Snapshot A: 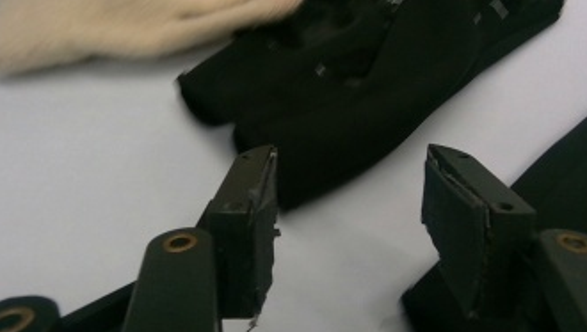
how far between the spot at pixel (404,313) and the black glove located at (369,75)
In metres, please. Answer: Around 0.096 m, point to point.
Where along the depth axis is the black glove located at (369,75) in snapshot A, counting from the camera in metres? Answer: It's roughly 0.164 m from the lens.
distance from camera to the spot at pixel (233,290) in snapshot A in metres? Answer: It's about 0.074 m away.
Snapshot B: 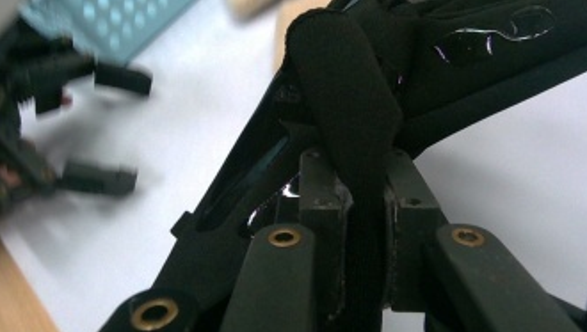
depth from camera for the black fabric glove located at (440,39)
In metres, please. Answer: Somewhere near 0.100 m.
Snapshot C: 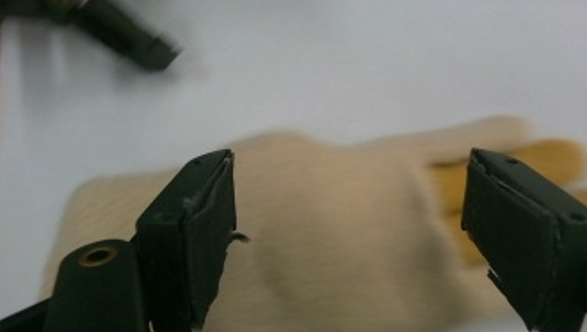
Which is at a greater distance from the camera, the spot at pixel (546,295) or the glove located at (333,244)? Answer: the glove located at (333,244)
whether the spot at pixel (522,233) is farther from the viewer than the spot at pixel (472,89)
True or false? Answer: false
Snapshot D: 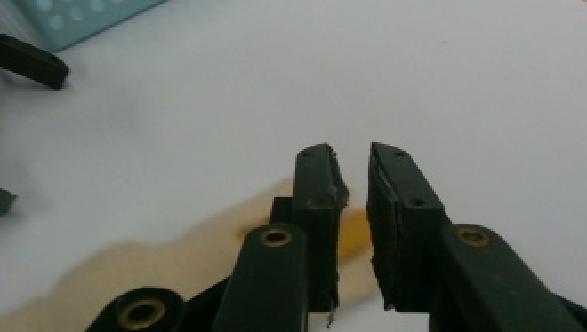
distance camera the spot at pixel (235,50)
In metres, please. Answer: It's 0.285 m away.
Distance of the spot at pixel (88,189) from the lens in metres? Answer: The camera is 0.227 m from the spot at pixel (88,189).
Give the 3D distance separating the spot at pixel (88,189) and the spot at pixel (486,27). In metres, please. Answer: Straight line: 0.301 m.
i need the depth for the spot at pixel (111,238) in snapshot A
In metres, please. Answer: The spot at pixel (111,238) in snapshot A sits about 0.155 m away.
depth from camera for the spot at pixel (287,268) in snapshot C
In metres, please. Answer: Maybe 0.127 m.
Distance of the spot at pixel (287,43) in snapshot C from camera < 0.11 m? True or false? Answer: false
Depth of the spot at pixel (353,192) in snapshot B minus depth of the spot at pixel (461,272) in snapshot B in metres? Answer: 0.024 m farther.
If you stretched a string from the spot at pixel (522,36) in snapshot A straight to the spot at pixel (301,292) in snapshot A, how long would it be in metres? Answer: Estimated: 0.158 m.
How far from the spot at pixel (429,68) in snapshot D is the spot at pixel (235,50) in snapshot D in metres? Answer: Straight line: 0.141 m.
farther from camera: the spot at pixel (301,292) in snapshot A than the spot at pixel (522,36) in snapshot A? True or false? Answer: false
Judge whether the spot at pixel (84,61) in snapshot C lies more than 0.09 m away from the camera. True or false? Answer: true
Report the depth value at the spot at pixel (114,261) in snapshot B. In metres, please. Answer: Somewhere near 0.239 m.
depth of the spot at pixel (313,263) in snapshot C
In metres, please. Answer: About 0.126 m from the camera.
